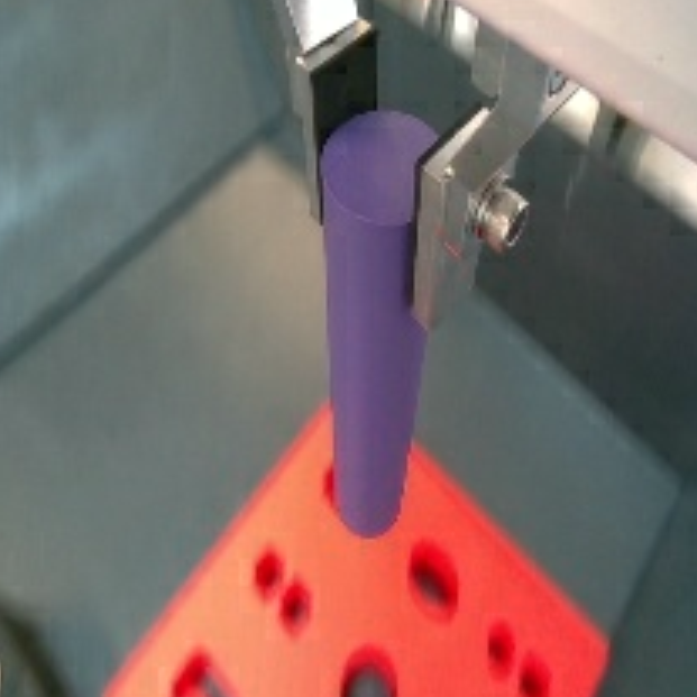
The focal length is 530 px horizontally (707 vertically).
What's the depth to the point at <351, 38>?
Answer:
13.6 centimeters
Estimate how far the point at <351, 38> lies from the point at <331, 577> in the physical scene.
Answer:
28.2 centimeters
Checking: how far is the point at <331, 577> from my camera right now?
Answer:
35.6 centimeters
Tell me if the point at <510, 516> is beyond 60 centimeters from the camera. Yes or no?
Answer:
no
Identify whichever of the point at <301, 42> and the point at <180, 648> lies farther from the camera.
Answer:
the point at <180, 648>
